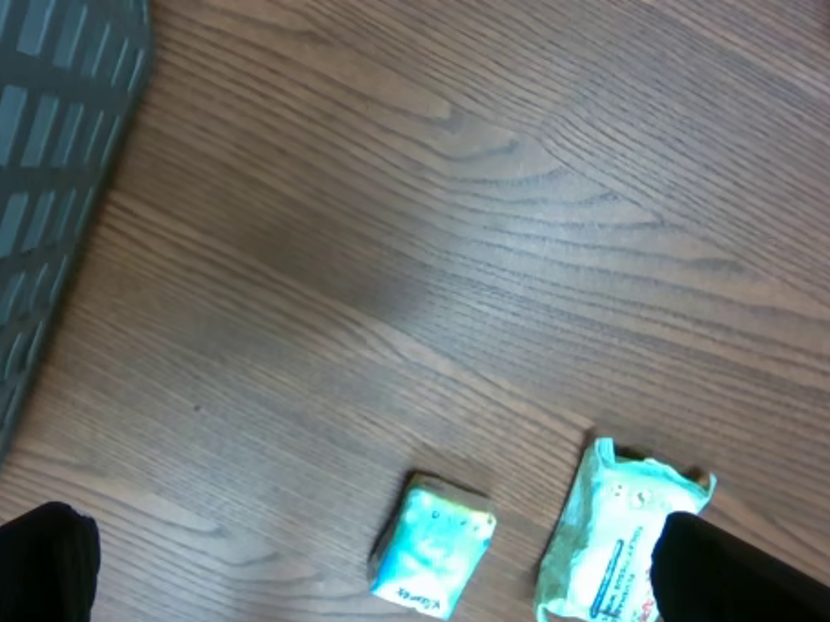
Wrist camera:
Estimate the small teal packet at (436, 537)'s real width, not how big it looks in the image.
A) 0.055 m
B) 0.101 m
A) 0.055 m
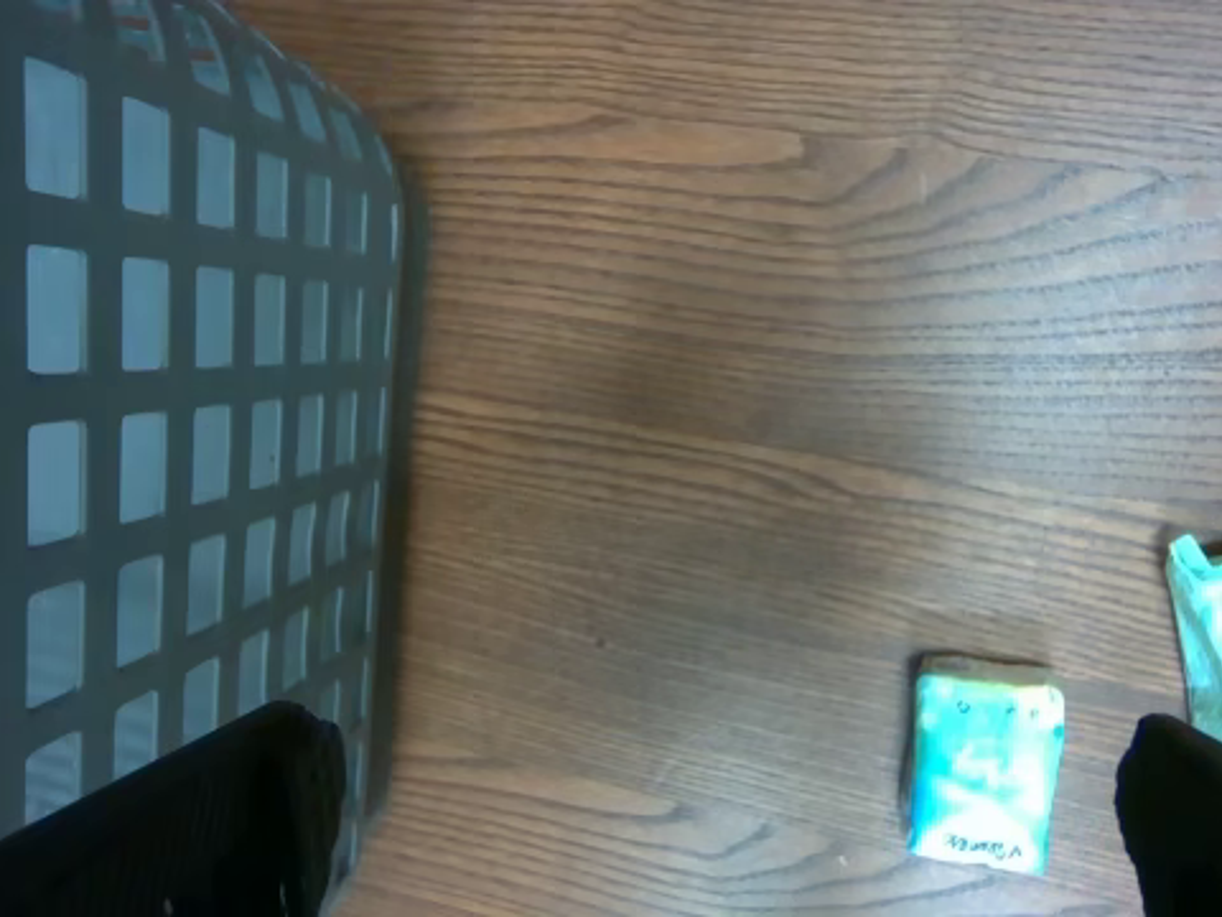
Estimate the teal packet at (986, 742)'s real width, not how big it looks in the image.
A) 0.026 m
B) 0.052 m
B) 0.052 m
